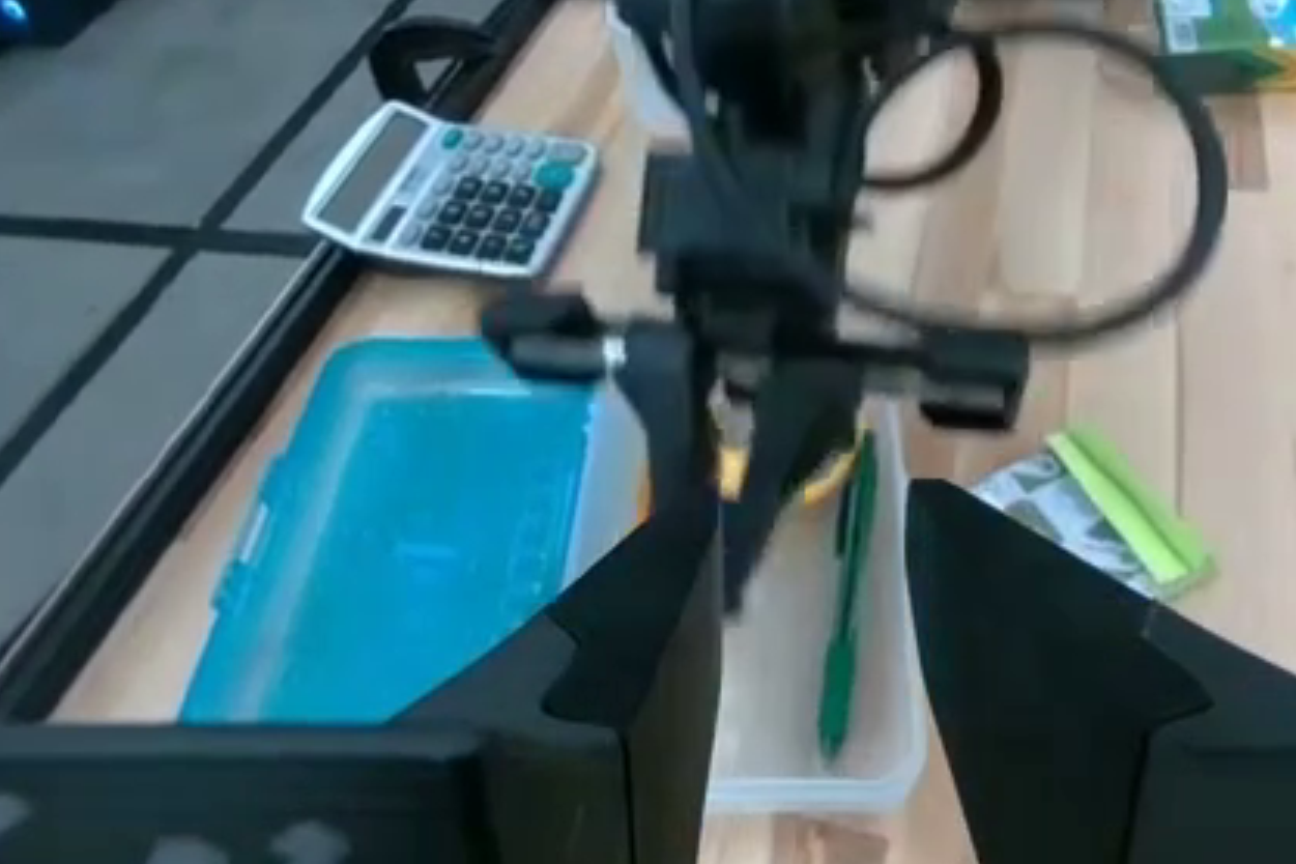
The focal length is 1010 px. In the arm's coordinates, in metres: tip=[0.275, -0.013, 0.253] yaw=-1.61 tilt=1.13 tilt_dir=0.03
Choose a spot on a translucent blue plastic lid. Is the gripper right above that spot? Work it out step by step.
Translucent blue plastic lid: at (411, 545)
Going straight down, the gripper lands: below the image
Error right in the image ≈ -0.195 m
Error up in the image ≈ 0.197 m
Image right, in the arm's axes = (cos(yaw), sin(yaw)) = (cos(-1.61), sin(-1.61)) = (-0.039, -0.999)
Image up, in the arm's axes = (-sin(yaw), cos(yaw)) = (0.999, -0.039)
Move = error right * image right + error up * image up = -0.195 * (-0.039, -0.999) + 0.197 * (0.999, -0.039) = (0.204, 0.187) m
Goal = tip + move = (0.275, -0.013) + (0.204, 0.187) = (0.479, 0.174) m
Distance to move = sqrt(0.204^2 + 0.187^2) = 0.277 m
Lined up (within 0.02 m)? 0.277 >= 0.02, so no
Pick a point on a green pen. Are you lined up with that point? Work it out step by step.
Green pen: at (846, 598)
Going straight down, the gripper lands: below the image
Error right in the image ≈ -0.001 m
Error up in the image ≈ 0.141 m
Image right, in the arm's axes = (cos(yaw), sin(yaw)) = (cos(-1.61), sin(-1.61)) = (-0.039, -0.999)
Image up, in the arm's axes = (-sin(yaw), cos(yaw)) = (0.999, -0.039)
Move = error right * image right + error up * image up = -0.001 * (-0.039, -0.999) + 0.141 * (0.999, -0.039) = (0.141, -0.004) m
Goal = tip + move = (0.275, -0.013) + (0.141, -0.004) = (0.416, -0.017) m
Distance to move = sqrt(0.141^2 + (-0.004)^2) = 0.141 m
Lined up (within 0.02 m)? 0.141 >= 0.02, so no
